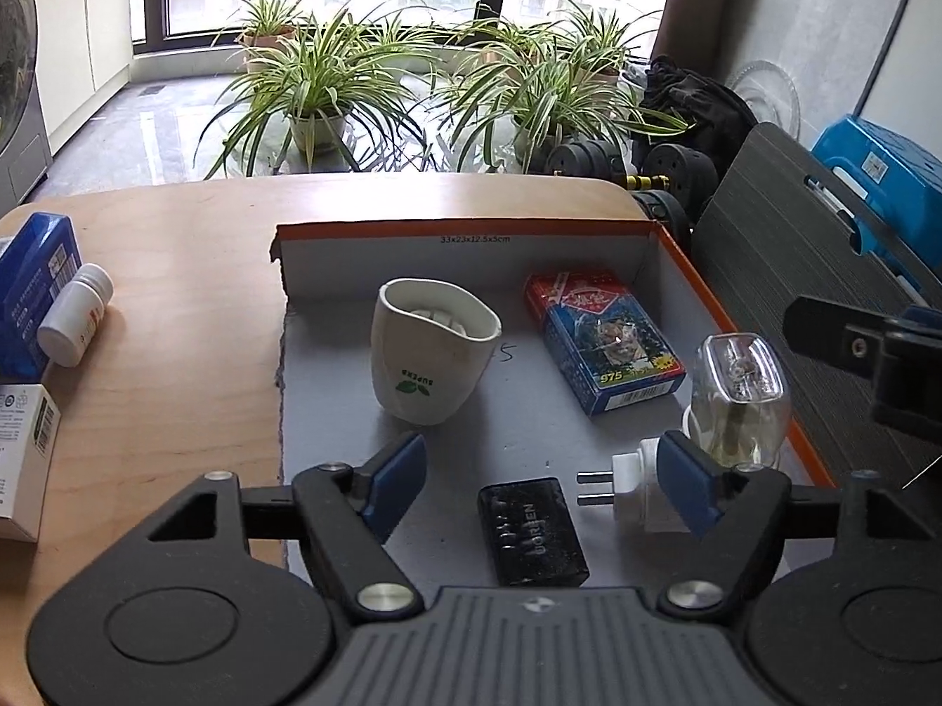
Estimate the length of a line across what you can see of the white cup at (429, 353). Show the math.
True size ~ 5.1 cm
Edges: (370, 340), (486, 366)
Apparent size = sqrt((486 - 370)**2 + (366 - 340)**2) = 119 px
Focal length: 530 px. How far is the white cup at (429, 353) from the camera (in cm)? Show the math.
Depth = focal length * true size / apparent size = 530 * 5.1 / 119 = 22.7 cm
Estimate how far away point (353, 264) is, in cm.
27.9
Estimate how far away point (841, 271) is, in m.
0.656
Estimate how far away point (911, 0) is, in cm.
81.4
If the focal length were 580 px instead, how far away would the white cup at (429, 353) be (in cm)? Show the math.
Depth = focal length * true size / apparent size = 580 * 5.1 / 119 = 24.9 cm
